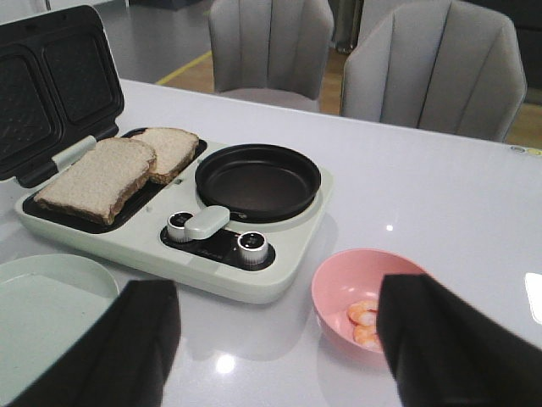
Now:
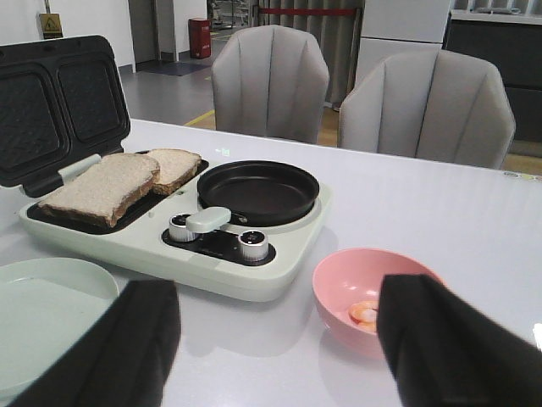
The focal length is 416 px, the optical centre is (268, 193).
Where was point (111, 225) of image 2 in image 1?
[109, 222]
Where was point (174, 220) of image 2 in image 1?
[172, 221]
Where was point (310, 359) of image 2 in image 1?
[308, 362]
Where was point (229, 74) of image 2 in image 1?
[227, 19]
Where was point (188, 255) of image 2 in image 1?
[187, 258]
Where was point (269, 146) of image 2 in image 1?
[270, 114]
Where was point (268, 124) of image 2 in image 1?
[269, 75]
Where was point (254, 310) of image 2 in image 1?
[253, 309]
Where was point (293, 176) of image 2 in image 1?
[294, 162]
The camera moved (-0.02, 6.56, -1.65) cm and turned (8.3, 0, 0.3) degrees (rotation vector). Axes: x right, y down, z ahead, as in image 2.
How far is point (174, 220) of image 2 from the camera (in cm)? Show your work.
In image 1: (172, 221)
Lens distortion: small
Without the rotation = (172, 221) rotated by (-8.3, 0, -0.3) degrees = (170, 283)
Disparity in y = 283 − 220 = 63 px
Pixels from centre = 283 − 193 = 90 px
Depth = (focal length × move down − pixels from centre × move ahead) / disparity = (416 × 6.56 − 90 × (-1.65)) / 63 = (2728.96 − (-148.5)) / 63 = 2877.46 / 63 = 45.7 cm
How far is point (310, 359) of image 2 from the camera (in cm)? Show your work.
In image 1: (308, 362)
Lens distortion: small
Without the rotation = (308, 362) rotated by (-8.3, 0, -0.3) degrees = (312, 437)
Disparity in y = 437 − 359 = 78 px
Pixels from centre = 437 − 193 = 244 px
Depth = (focal length × move down − pixels from centre × move ahead) / disparity = (416 × 6.56 − 244 × (-1.65)) / 78 = (2728.96 − (-402.6)) / 78 = 3131.56 / 78 = 40.1 cm
